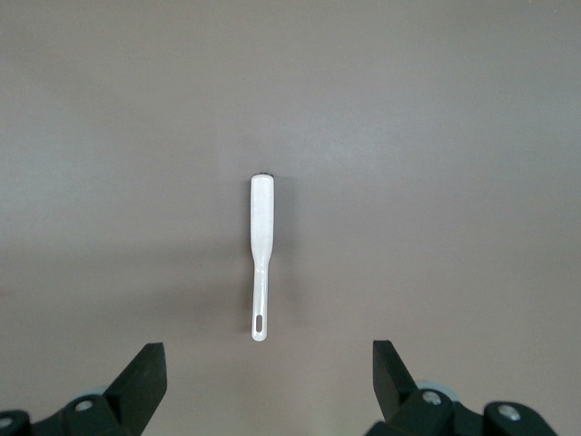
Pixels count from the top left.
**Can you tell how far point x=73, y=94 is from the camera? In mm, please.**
613 mm

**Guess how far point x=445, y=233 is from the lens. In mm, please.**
652 mm

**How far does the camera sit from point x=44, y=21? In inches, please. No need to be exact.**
24 in

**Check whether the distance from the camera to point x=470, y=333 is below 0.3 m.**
nope

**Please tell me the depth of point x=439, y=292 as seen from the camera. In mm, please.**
663 mm

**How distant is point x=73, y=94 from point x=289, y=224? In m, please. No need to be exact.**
0.44 m

